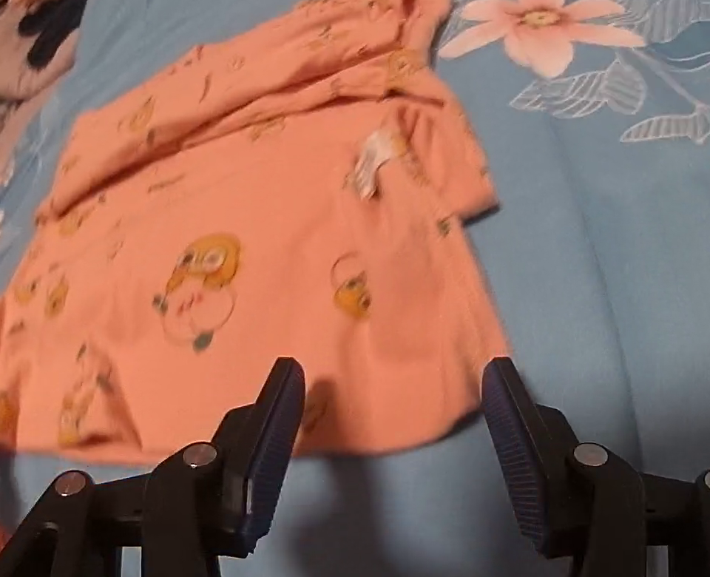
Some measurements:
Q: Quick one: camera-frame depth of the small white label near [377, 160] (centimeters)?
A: It's about 18.7 centimeters away.
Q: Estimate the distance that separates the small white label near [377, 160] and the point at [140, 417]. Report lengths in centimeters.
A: About 14.7 centimeters.
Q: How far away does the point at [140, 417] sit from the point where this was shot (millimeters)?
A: Depth: 170 millimeters.
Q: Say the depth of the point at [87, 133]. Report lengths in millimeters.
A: Roughly 353 millimeters from the viewpoint.
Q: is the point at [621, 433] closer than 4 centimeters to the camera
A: No.
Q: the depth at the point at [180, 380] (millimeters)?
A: 170 millimeters.
